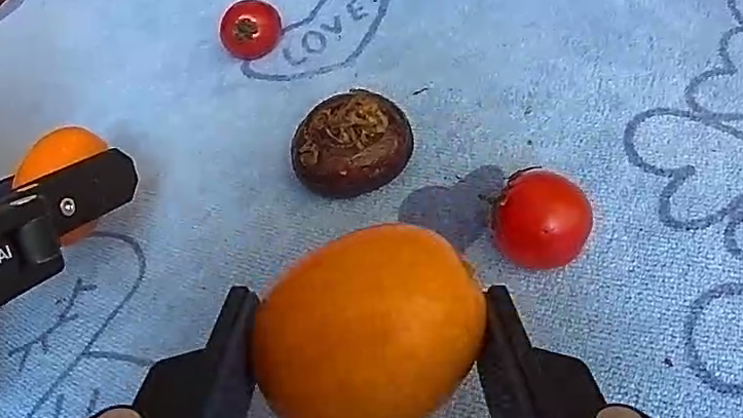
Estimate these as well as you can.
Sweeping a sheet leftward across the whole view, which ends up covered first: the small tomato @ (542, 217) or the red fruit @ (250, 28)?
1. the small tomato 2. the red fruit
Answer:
1.
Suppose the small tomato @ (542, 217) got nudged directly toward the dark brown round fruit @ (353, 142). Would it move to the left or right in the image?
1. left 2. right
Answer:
1.
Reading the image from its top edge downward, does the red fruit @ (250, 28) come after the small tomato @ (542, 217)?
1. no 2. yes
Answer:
1.
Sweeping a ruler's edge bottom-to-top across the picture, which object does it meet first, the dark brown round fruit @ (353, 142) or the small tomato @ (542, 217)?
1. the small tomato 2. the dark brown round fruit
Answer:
1.
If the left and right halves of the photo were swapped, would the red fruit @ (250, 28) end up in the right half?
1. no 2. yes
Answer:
2.
